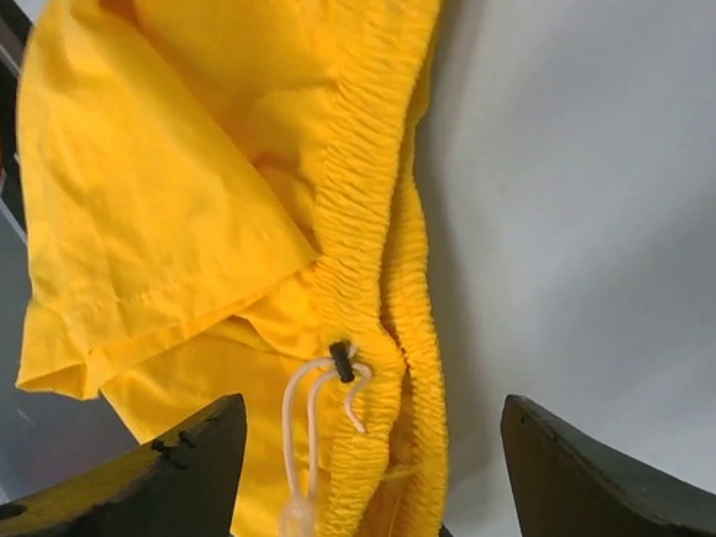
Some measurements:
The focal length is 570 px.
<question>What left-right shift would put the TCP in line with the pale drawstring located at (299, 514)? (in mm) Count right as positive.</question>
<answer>-43</answer>
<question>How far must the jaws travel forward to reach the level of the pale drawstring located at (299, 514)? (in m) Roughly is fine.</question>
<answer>0.04</answer>
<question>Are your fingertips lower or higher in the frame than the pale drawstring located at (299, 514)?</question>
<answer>higher</answer>
